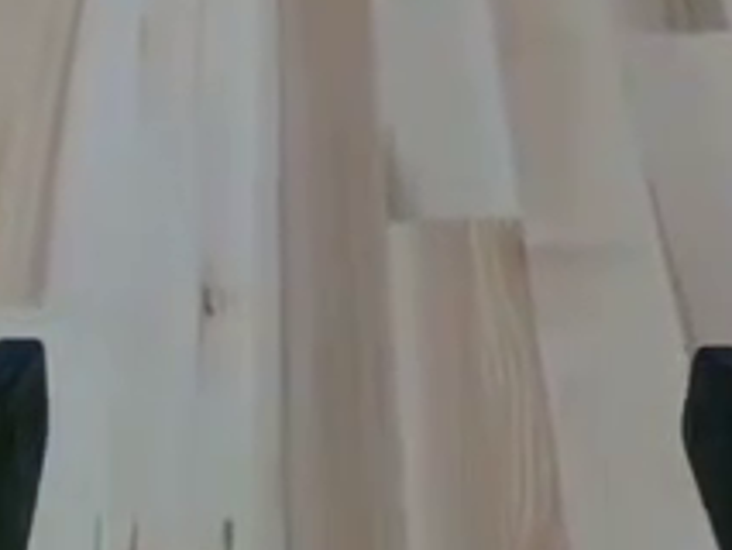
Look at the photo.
In the real scene, the spot at pixel (101, 496) and the spot at pixel (393, 403) are separated by 90 mm, point to point.
In the real scene, the spot at pixel (407, 108) and the spot at pixel (97, 311) are separated by 131 mm, point to point.
In the real scene, the spot at pixel (537, 400) and the spot at pixel (592, 142) are separated by 101 mm, point to point.
The camera's distance to the spot at pixel (407, 108) is greater than its distance to the spot at pixel (101, 496) by 78 mm.
Seen from the camera, of the spot at pixel (36, 424) and the spot at pixel (393, 403) the further one is the spot at pixel (393, 403).
In this image, the depth of the spot at pixel (97, 311) is roughly 351 mm.
From where the picture was taken, the spot at pixel (537, 400) is about 341 mm away.
The depth of the spot at pixel (592, 142) is 391 mm.
